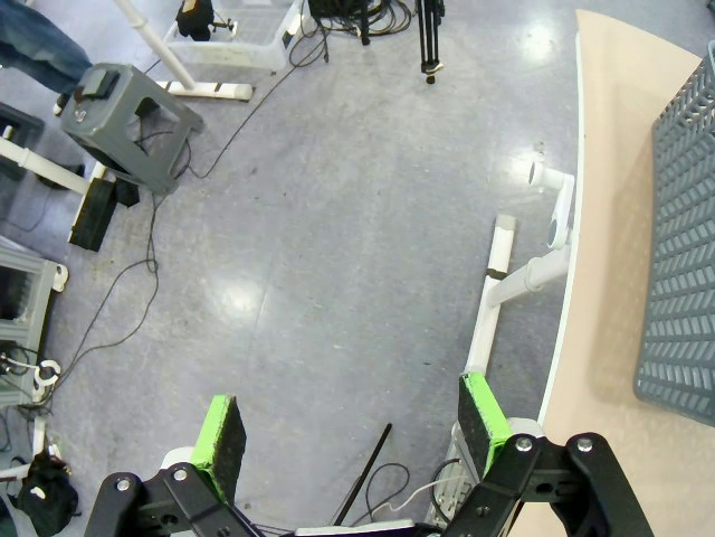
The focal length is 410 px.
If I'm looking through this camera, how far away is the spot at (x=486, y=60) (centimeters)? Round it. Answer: 129
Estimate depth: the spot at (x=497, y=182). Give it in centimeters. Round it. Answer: 121
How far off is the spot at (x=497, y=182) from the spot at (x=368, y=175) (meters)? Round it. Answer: 0.42
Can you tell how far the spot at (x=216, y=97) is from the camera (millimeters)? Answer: 1394
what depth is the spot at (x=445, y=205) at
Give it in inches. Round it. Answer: 48
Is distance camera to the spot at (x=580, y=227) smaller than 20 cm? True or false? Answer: false
